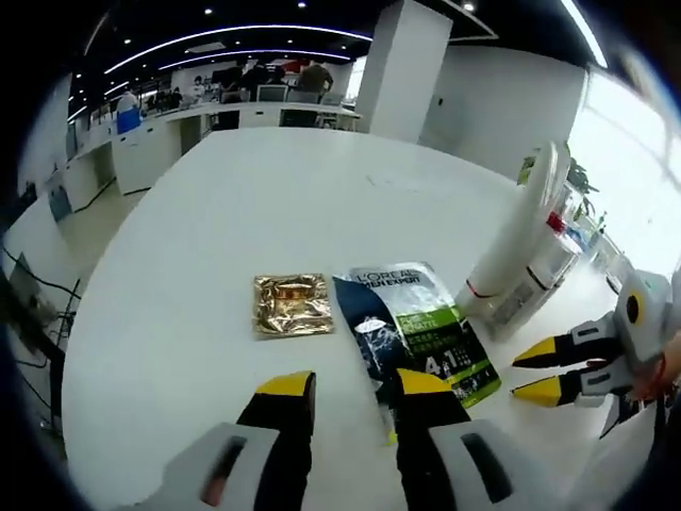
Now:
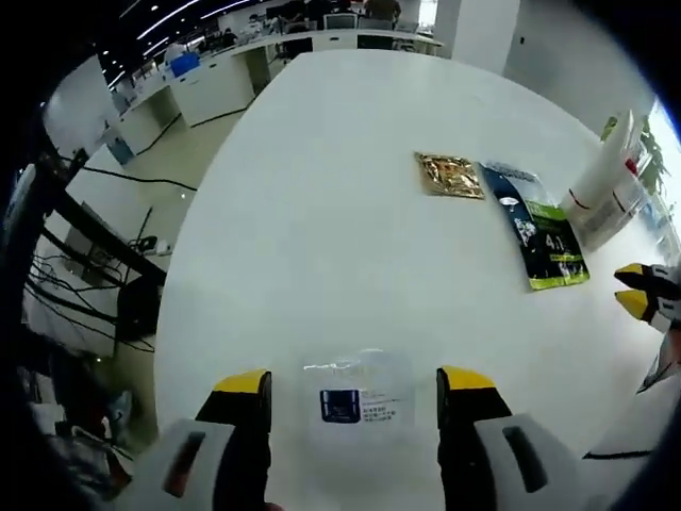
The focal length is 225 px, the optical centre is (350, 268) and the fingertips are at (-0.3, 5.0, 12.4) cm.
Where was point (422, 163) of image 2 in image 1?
[260, 292]
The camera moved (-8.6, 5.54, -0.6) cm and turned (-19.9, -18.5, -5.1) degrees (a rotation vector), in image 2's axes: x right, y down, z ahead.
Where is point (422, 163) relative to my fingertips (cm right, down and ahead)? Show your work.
In image 1: (260, 292)
Lens distortion: too large to triangulate
Depth ≈ 19.9 cm
Right of the camera ≈ 7.2 cm
Down from the camera ≈ -10.5 cm
Offset = (right, down, depth) − fingertips = (7.2, -10.5, 19.9) − (-0.3, 5.0, 12.4) = (7.5, -15.5, 7.5) cm
Would the fingertips close on that exact spot? no
